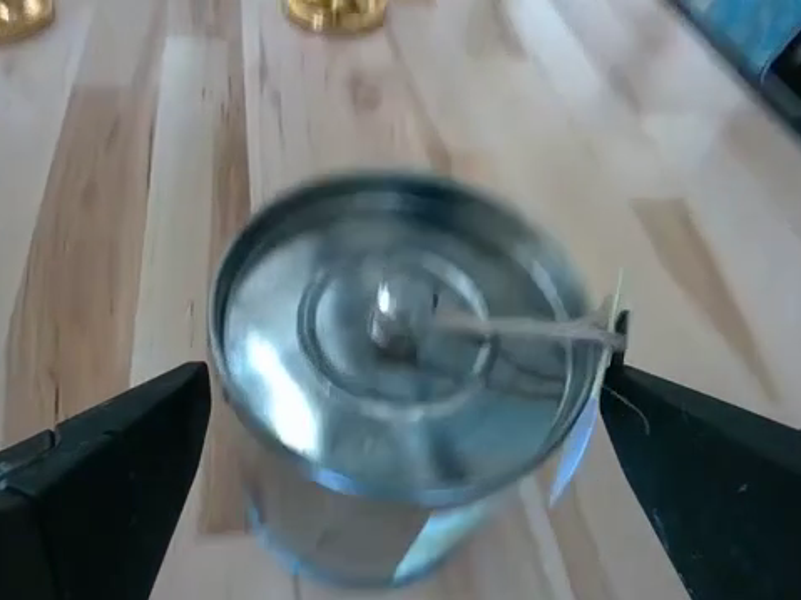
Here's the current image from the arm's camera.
the lid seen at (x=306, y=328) lateral displacement from the fingertips (centimetres; count right as positive):
-2.0
depth at the lid (centimetres):
10.1
